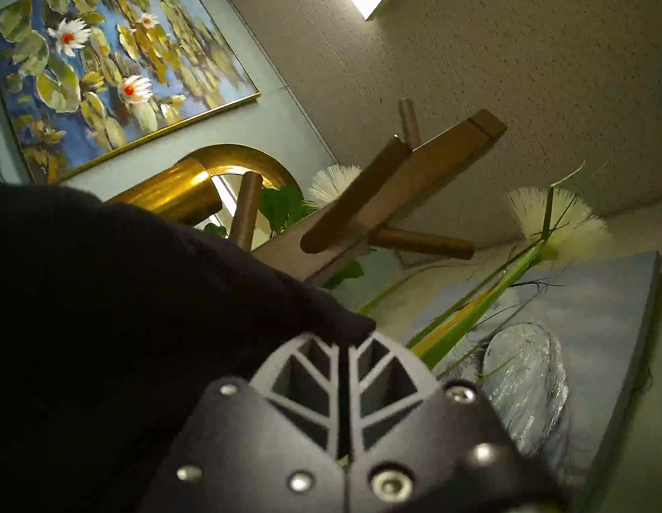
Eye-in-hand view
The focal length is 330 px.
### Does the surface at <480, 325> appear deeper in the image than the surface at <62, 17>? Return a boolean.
False

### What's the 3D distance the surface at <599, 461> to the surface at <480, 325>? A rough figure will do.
49 cm

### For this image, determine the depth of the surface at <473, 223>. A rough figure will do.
147 cm

